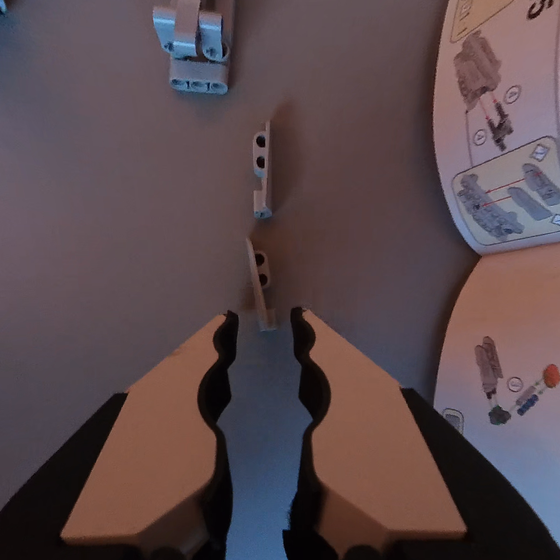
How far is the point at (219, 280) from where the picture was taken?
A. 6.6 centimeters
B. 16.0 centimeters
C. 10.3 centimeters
B.

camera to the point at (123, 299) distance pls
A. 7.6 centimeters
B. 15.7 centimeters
B.

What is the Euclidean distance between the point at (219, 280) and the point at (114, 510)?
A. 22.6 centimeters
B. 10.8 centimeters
B.

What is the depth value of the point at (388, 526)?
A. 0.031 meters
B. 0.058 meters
B.

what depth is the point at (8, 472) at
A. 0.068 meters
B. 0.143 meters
B.

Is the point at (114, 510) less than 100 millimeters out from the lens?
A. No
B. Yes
B.

